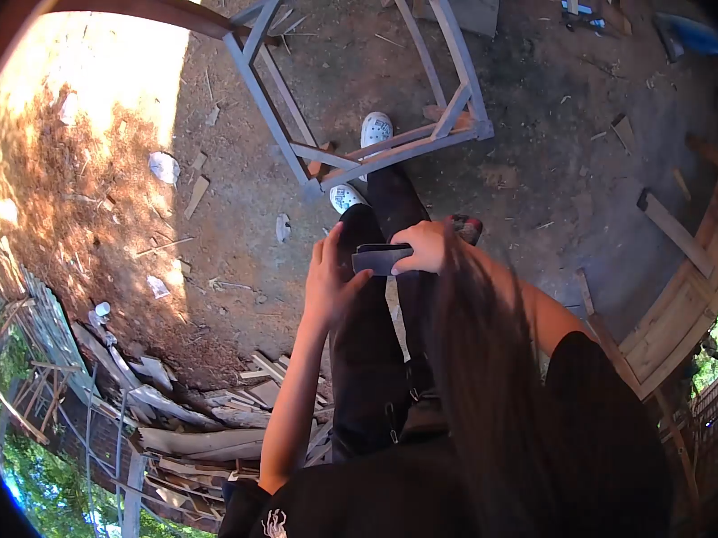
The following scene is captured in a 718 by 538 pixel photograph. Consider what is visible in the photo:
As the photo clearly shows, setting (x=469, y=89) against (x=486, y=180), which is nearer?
(x=469, y=89)

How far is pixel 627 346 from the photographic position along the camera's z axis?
1264 mm

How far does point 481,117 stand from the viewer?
43.5 cm

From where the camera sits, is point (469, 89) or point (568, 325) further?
point (469, 89)

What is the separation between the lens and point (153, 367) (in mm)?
1456

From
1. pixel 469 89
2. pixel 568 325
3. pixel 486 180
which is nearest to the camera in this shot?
pixel 568 325

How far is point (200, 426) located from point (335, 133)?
2378 mm

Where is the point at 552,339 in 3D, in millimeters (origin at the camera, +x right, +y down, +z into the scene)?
(211, 77, 240)

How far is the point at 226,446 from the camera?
66.00 inches

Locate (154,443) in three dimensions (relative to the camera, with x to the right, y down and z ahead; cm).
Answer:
(-165.1, 135.7, 139.1)

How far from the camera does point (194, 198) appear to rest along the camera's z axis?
922 mm

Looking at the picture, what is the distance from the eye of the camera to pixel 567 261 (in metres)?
1.207

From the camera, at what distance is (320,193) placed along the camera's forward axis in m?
0.508

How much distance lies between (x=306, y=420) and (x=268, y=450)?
0.215ft

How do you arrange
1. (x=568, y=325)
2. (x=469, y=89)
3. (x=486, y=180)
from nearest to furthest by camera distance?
(x=568, y=325) < (x=469, y=89) < (x=486, y=180)

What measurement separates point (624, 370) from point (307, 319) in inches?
71.75

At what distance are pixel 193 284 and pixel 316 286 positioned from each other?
43.60 inches

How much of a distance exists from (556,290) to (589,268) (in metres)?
0.283

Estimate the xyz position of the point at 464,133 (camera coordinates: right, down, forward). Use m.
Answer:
(0.200, -0.264, 0.461)

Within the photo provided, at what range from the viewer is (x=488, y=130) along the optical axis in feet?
1.466

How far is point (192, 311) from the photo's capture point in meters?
1.290

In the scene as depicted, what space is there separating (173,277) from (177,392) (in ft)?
4.284
